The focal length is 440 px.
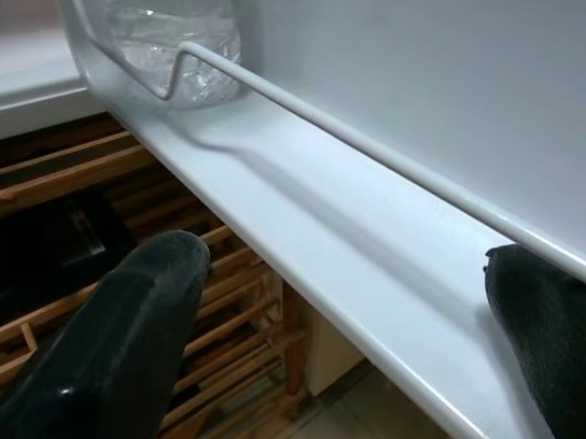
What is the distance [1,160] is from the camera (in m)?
0.320

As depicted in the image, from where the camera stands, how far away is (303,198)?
0.514ft

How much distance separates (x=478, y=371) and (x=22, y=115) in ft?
1.064

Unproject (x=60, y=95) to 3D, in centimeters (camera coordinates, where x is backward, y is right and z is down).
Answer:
(-31.1, -16.2, -8.7)

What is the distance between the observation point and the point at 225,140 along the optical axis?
18.6 cm

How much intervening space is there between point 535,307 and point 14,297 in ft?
1.315

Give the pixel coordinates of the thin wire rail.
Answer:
(403, 169)

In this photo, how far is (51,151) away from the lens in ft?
1.095

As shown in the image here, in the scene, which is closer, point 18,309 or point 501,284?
point 501,284

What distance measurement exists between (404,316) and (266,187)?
0.240 ft

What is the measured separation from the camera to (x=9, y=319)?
14.73 inches

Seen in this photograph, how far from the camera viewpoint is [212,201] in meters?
0.163

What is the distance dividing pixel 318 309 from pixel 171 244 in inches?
2.00

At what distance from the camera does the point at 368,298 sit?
0.120 m

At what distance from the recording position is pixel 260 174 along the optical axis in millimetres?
167

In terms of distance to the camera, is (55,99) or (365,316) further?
(55,99)

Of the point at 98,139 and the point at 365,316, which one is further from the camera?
the point at 98,139

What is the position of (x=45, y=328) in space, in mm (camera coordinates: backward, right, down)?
(-373, -206, 91)
